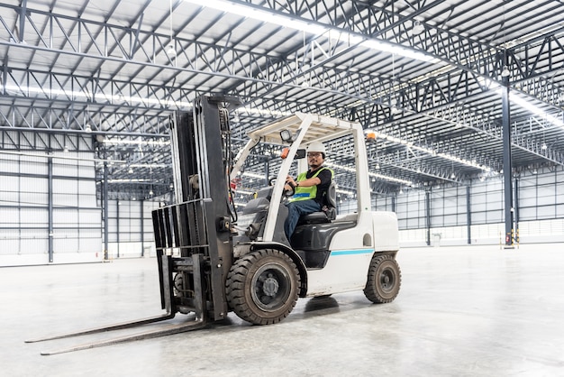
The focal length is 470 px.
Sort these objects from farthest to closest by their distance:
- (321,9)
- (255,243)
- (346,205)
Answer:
(346,205)
(321,9)
(255,243)

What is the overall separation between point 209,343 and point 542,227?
160 ft

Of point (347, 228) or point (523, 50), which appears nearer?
point (347, 228)

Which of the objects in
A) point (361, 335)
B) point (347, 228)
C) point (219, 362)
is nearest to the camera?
point (219, 362)

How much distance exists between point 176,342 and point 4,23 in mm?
15043

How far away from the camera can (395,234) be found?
699cm

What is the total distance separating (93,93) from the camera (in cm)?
2233

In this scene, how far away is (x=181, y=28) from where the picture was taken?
18.5m

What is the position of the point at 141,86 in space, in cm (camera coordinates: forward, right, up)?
(2436, -733, 535)

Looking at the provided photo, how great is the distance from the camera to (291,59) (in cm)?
2198

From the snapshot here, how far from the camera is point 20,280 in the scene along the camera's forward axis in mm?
15672

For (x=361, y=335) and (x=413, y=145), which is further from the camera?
(x=413, y=145)

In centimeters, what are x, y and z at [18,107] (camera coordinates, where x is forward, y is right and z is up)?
(2908, -1645, 503)

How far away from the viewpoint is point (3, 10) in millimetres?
16250

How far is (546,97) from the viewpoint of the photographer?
89.3 feet

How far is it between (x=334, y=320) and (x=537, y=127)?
3579 cm

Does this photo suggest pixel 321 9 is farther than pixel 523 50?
No

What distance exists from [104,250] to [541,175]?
41.9 meters

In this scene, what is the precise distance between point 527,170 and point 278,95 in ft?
108

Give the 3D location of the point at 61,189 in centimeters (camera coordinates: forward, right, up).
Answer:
(3597, -1701, -10)

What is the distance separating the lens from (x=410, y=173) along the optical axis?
52938mm

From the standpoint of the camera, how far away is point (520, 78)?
2359 cm

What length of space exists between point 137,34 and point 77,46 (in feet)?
13.3
